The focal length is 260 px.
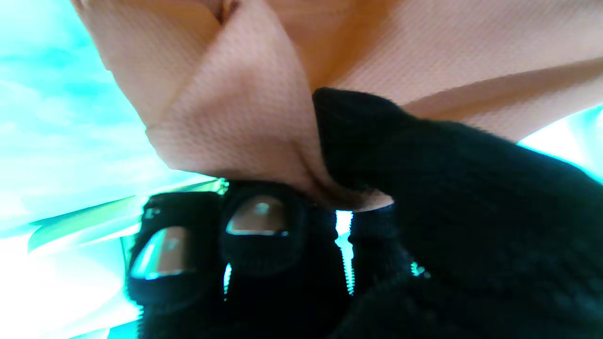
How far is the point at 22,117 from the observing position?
0.507ft

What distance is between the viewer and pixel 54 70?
0.416 ft

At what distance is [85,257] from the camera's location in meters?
0.416

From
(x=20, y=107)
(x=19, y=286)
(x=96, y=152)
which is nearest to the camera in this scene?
(x=20, y=107)

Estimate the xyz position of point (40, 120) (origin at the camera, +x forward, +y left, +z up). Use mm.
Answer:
(163, 169, 31)

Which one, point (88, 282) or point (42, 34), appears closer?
point (42, 34)

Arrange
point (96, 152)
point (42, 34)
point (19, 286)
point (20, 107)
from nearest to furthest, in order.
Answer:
point (42, 34), point (20, 107), point (96, 152), point (19, 286)

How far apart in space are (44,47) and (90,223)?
1.392 feet

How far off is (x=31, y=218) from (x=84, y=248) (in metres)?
0.093

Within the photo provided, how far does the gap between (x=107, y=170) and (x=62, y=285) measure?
0.895 feet

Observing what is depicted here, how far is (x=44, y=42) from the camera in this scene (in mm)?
111

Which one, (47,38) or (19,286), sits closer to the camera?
(47,38)

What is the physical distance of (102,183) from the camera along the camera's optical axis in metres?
0.332

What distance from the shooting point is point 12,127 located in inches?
6.37

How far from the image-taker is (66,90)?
14.3 centimetres

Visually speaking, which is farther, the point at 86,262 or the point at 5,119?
the point at 86,262

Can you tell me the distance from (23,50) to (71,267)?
44.2 centimetres

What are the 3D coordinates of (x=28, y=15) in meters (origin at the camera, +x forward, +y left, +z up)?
(0.097, 0.107, 0.059)

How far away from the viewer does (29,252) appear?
1.328 feet

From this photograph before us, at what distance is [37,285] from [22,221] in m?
0.105

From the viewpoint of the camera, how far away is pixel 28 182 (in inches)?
10.12

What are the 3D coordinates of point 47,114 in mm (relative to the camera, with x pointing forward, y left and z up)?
(160, 161, 34)

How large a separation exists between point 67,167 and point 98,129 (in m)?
0.095
